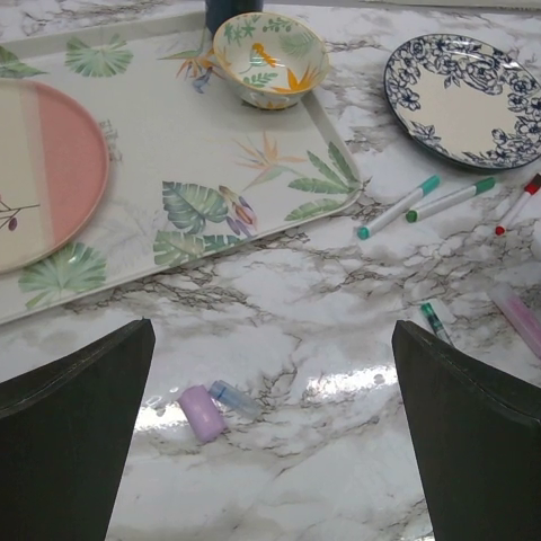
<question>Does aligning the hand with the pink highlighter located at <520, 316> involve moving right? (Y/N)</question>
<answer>Y.</answer>
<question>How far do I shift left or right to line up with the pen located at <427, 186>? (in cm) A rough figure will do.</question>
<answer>15 to the right</answer>
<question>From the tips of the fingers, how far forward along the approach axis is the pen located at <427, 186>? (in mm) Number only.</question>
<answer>300</answer>
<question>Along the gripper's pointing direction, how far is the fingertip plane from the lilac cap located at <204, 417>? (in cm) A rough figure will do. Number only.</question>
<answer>6</answer>
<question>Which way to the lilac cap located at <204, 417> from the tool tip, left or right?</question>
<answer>left</answer>
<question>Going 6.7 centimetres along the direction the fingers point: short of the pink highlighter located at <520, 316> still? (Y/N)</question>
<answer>Y.</answer>
